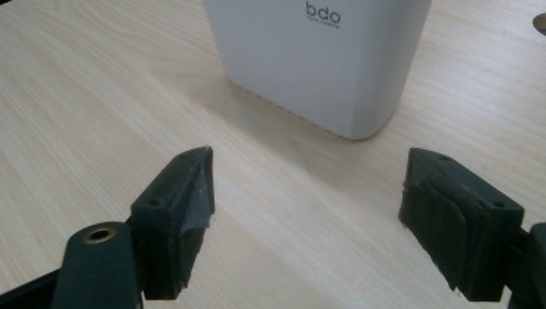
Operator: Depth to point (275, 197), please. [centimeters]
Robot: Around 21 centimeters.
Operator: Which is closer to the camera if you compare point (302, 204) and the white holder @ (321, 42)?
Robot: The white holder @ (321, 42).
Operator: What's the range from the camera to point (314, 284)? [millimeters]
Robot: Around 177 millimeters.
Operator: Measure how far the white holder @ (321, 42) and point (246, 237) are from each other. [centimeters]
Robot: Around 12 centimeters.
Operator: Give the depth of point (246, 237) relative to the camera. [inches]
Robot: Around 8 inches.
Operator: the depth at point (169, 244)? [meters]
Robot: Around 0.07 meters.
